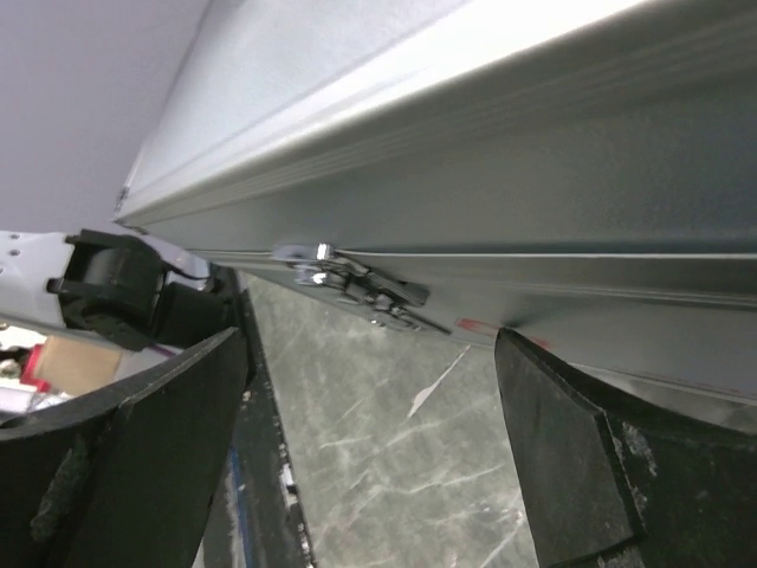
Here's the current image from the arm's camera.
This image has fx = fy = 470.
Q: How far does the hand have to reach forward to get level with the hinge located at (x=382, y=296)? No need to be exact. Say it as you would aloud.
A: eleven millimetres
